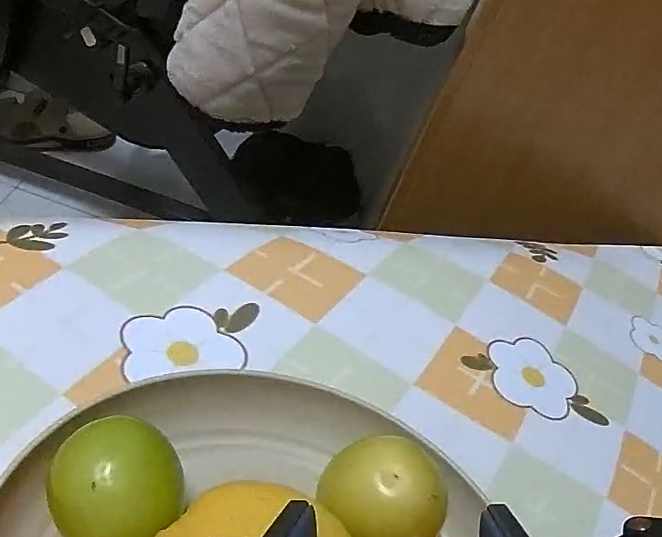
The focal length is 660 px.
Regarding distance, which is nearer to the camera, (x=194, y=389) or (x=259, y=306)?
(x=194, y=389)

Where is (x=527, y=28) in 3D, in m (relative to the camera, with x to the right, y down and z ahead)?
(0.147, -0.191, 0.471)

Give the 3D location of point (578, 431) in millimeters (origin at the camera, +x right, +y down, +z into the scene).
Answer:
(127, 82, 313)

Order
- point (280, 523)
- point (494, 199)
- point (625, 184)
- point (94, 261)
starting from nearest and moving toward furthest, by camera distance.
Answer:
1. point (280, 523)
2. point (94, 261)
3. point (625, 184)
4. point (494, 199)

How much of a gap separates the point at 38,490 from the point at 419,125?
0.467 meters

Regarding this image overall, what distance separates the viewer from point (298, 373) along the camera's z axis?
290 mm

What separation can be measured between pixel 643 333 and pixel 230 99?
459 mm

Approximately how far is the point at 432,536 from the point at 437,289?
17.7 centimetres

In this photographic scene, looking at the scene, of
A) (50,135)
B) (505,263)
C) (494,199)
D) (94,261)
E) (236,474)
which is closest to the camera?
(236,474)

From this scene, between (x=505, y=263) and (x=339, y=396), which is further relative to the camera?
(x=505, y=263)

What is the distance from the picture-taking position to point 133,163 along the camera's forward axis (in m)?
1.189

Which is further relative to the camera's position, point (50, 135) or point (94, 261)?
point (50, 135)

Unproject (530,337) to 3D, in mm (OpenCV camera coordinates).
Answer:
(113, 38, 358)

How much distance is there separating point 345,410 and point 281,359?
55 mm

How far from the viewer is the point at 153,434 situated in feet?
0.634

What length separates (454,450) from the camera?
11.07 inches

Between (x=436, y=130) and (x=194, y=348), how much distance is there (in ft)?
1.100

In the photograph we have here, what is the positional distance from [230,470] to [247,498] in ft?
0.208

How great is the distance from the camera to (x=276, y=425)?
245 millimetres

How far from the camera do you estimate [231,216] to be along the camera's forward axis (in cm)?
103.7

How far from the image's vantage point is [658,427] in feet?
1.097

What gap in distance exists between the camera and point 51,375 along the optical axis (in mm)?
251

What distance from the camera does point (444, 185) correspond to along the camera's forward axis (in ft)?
1.880
